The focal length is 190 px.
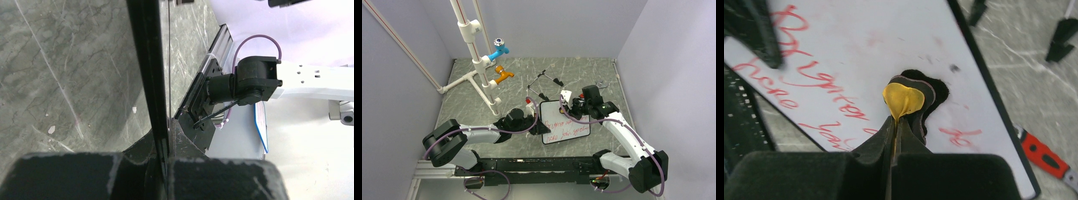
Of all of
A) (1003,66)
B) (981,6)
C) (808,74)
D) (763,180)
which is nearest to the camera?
(763,180)

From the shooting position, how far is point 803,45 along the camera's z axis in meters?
0.157

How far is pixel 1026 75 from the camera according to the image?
0.307 m

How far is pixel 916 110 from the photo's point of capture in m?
0.133

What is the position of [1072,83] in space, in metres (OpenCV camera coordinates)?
(0.298, -0.029, 0.315)

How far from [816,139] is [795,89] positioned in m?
0.069

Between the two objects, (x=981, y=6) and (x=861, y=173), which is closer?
(x=861, y=173)

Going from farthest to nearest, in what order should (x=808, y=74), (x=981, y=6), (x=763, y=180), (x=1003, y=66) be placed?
(x=1003, y=66) → (x=981, y=6) → (x=808, y=74) → (x=763, y=180)

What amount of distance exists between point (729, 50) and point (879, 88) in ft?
0.489

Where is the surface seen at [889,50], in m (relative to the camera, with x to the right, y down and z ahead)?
(-0.009, -0.037, 0.139)

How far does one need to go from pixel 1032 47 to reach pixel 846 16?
1.020ft

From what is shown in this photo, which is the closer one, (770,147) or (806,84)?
(806,84)

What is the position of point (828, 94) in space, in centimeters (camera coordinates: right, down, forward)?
(-7.0, -0.5, 18.2)

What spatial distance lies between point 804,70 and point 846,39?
0.058m

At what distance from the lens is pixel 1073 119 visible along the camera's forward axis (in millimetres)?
320

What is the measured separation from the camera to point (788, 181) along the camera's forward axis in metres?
0.031

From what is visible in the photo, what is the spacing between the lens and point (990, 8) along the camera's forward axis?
29.3 centimetres

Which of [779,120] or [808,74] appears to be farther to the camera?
[779,120]

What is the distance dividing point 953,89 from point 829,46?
0.104 m

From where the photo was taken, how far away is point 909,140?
0.308 ft

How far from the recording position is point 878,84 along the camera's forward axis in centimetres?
15.9

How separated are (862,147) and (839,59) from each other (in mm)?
95

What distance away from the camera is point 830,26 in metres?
0.141
